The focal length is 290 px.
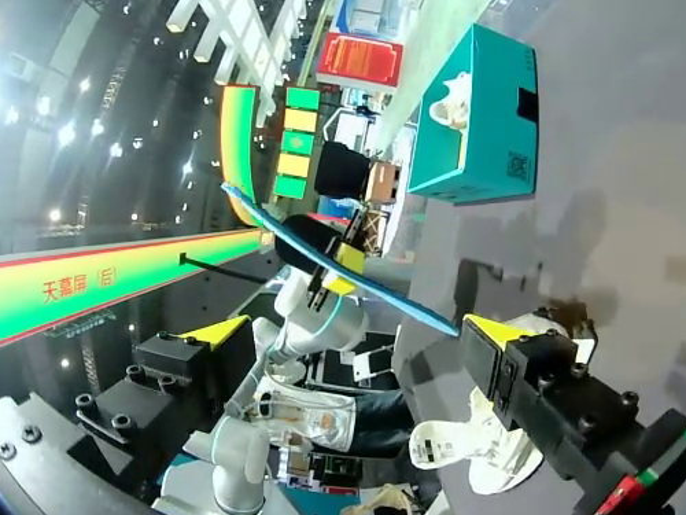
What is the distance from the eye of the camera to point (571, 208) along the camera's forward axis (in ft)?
0.990

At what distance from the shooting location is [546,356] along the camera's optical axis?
6.3cm

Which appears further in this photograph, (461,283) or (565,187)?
(461,283)

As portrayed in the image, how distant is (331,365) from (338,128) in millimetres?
6608

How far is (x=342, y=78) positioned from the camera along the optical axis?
6.588m

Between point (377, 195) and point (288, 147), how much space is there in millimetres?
3261

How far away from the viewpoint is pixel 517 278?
1.381 feet

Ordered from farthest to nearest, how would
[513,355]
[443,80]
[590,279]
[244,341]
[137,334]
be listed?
[137,334]
[443,80]
[590,279]
[244,341]
[513,355]

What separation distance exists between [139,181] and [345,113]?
559.1cm

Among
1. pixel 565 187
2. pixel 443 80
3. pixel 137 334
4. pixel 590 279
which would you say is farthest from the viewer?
pixel 137 334

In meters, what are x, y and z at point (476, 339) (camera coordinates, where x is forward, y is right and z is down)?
(0.098, 0.049, 0.032)

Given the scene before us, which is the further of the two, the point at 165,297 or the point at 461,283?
the point at 165,297

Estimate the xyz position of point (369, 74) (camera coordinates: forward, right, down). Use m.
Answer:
(6.369, 0.651, -4.641)

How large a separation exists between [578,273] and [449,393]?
0.409 m

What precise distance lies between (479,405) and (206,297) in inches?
318.57

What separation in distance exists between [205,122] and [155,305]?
498.2 centimetres

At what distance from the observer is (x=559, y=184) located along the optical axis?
32.9 centimetres

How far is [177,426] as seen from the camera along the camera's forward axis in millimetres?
59

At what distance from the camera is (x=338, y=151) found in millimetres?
6232

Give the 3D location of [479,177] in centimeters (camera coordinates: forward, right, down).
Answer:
(40.1, 21.1, -11.8)

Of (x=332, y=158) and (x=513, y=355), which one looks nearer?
(x=513, y=355)

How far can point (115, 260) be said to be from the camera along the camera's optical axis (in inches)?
186.73

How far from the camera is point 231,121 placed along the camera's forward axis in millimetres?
6649
